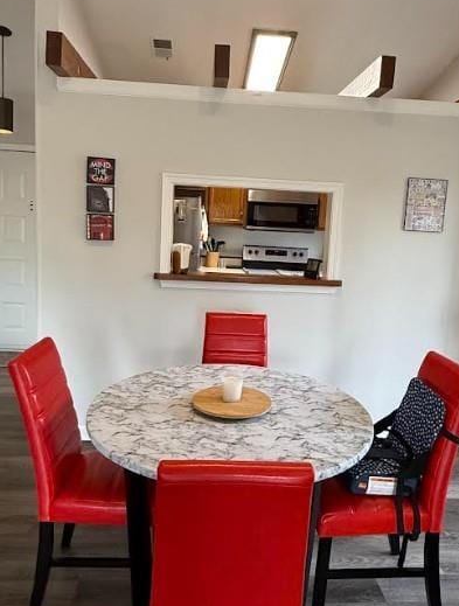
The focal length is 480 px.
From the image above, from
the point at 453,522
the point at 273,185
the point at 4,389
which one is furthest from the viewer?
the point at 4,389

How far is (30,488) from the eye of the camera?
2.61m

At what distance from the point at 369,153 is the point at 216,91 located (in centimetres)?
101

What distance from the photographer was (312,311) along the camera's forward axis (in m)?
3.13

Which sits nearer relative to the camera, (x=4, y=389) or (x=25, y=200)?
(x=4, y=389)

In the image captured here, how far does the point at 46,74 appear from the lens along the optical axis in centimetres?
272

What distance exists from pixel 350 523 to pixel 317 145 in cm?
214

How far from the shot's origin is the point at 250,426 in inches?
67.1

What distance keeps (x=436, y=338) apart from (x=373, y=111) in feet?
5.00

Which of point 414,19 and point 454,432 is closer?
point 454,432

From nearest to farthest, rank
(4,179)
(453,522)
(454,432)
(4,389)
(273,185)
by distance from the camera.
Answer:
(454,432), (453,522), (273,185), (4,389), (4,179)

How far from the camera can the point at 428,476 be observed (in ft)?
5.72

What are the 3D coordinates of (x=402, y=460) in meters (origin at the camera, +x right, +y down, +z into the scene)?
(0.65, 0.59, 1.84)

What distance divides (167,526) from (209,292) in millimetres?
2033

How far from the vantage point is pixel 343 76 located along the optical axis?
13.1 feet

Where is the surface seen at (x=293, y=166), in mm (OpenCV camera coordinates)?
(397, -844, 2949)

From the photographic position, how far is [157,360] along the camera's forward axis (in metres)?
3.14

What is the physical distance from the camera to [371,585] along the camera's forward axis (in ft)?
6.60

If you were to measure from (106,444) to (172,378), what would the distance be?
0.63 m

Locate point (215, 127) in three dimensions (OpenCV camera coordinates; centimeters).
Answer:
(-8, -106, 288)

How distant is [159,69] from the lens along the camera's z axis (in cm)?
399

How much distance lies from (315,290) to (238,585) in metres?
2.11
